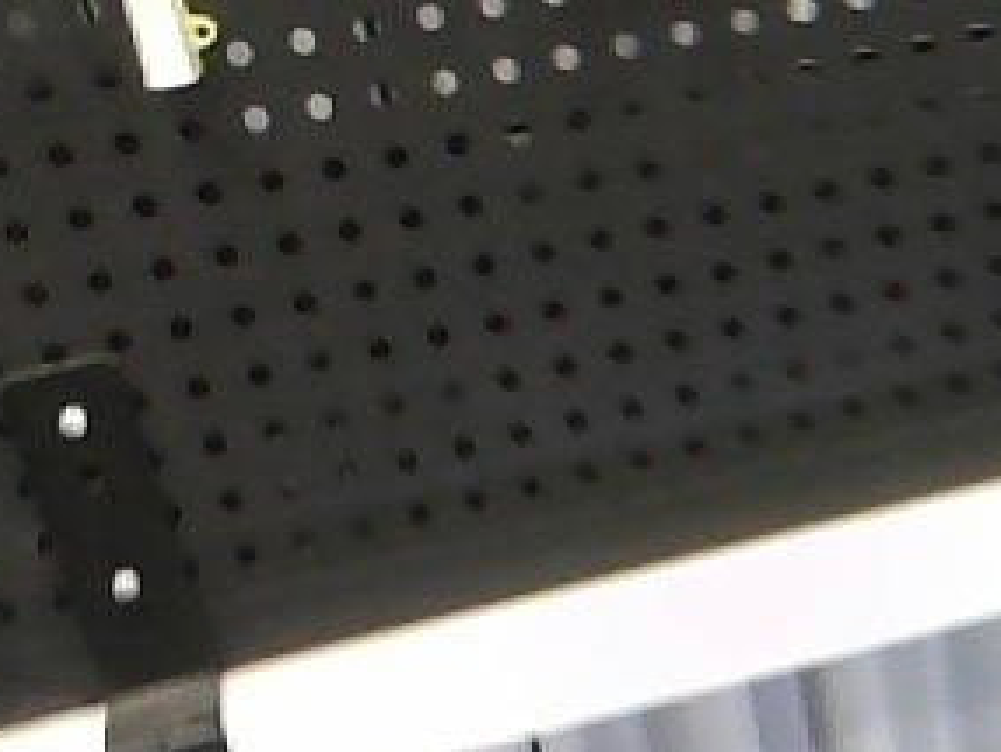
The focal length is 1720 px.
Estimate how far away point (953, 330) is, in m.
0.50
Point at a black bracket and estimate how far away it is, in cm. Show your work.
Pixel: (68, 414)
Opposite edges: (109, 697), (220, 664)
Span in pixels = √((220 - 109)² + (697 - 664)²) = 116 px
Physical span ≈ 3.1 cm
Depth = focal length · physical span / span in pixels = 1720 · 3.1 / 116 = 46.0 cm
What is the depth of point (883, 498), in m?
0.51
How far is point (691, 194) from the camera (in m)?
0.46
